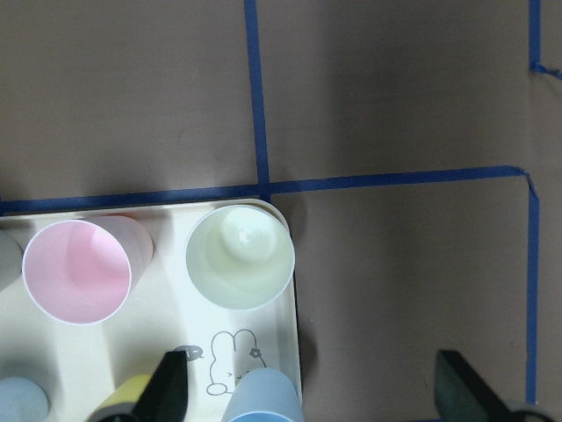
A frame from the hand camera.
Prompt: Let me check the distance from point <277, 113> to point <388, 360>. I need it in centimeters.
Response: 25.1 centimetres

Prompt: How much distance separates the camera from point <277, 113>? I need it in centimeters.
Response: 35.4 centimetres

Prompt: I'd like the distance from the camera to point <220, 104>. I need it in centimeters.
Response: 35.3 centimetres

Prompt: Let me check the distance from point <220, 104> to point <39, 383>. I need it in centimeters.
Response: 31.2 centimetres

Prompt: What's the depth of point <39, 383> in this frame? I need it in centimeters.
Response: 38.3 centimetres

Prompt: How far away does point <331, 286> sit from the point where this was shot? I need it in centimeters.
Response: 37.6 centimetres

